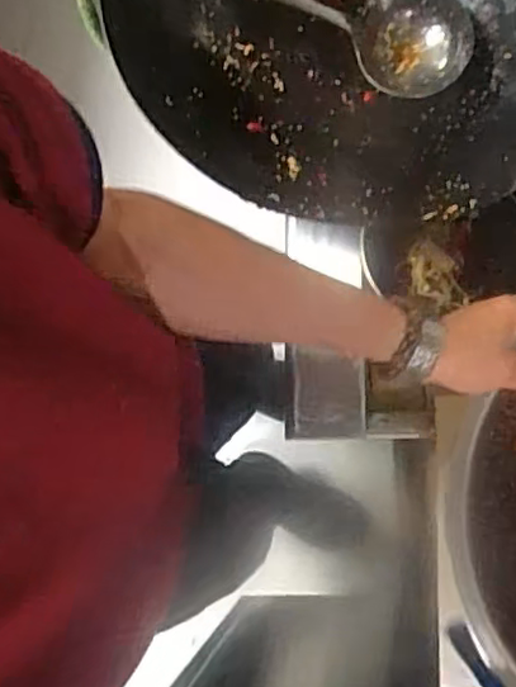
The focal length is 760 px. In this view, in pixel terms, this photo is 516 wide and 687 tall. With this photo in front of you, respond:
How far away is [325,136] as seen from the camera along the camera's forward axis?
0.73 meters

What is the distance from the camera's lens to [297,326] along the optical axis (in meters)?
0.55

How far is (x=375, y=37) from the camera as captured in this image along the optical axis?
745mm

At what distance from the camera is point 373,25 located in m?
0.74

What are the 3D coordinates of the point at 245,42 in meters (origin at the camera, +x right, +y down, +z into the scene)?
(-0.011, -0.310, 0.754)

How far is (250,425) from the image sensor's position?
152.3 centimetres

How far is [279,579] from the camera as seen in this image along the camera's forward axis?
1514 mm

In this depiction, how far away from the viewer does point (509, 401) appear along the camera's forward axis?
678 millimetres

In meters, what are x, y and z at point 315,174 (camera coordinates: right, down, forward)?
(0.056, -0.163, 0.706)

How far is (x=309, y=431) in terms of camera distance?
0.77m

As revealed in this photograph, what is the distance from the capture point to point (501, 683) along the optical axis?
58.5cm

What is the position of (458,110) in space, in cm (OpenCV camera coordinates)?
(20.1, -23.4, 71.5)
